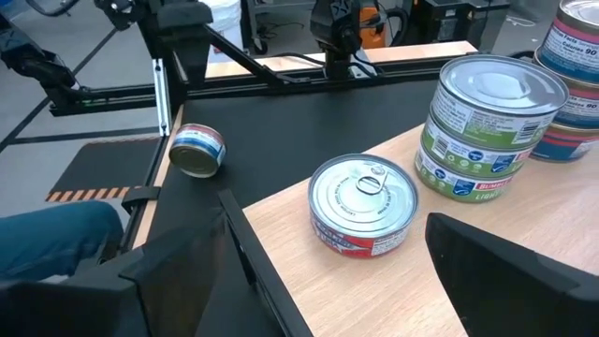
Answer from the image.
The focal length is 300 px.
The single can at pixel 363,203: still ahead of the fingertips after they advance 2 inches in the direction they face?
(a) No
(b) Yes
b
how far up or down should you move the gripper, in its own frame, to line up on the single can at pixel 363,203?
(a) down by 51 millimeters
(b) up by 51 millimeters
a
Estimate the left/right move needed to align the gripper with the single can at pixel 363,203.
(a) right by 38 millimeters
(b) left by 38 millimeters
a
